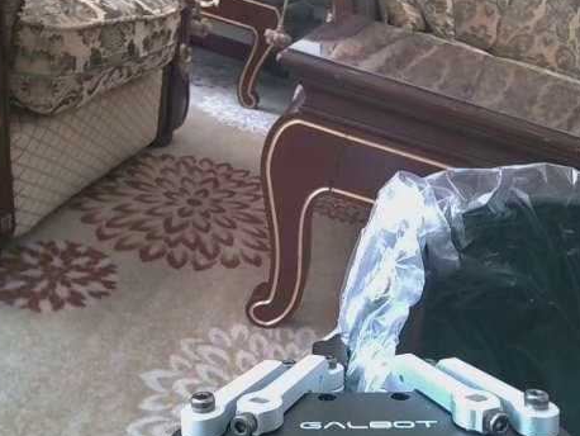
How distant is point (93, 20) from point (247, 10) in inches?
43.18

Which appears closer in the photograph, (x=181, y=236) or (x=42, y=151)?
(x=42, y=151)

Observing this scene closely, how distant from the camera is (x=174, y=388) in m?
0.77

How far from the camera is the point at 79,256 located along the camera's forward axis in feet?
3.27

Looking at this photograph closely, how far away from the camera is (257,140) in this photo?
1.77m

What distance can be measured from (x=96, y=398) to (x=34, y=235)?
0.44 m

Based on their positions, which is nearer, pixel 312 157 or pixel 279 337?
pixel 312 157

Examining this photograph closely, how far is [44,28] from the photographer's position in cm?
79.2

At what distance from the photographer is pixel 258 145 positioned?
1725 mm

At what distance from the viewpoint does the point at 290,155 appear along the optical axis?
78.3 cm

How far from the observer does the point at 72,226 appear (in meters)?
1.08

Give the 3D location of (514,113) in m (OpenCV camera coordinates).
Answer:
(0.317, -0.148, 0.686)

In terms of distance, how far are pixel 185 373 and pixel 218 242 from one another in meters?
0.40

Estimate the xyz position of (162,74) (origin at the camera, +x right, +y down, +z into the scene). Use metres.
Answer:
(-0.333, -0.378, 1.353)

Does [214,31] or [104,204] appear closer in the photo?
[104,204]

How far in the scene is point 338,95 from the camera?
718 mm

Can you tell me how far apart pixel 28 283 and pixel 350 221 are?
2.652 ft
